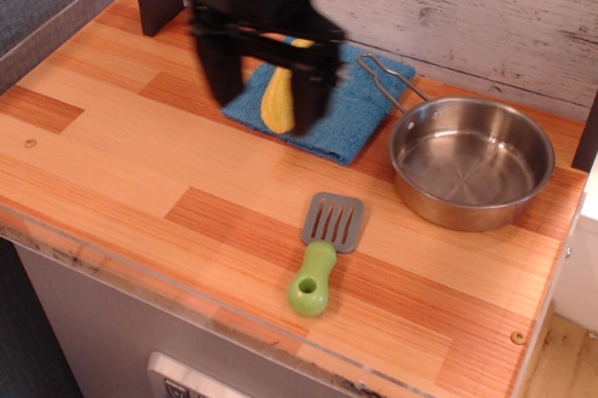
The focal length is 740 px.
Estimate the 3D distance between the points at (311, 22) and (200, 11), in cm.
7.2
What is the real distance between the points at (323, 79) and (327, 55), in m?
0.01
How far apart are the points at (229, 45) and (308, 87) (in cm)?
6.0
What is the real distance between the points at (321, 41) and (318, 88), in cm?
2.5
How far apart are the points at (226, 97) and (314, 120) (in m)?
0.06
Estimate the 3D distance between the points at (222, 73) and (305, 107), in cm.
6.4
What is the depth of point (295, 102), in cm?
39.2
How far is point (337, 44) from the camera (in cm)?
37.0
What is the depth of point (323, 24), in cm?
37.4
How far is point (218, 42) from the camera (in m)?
0.41
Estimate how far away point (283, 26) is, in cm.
37.4
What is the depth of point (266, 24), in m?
0.38
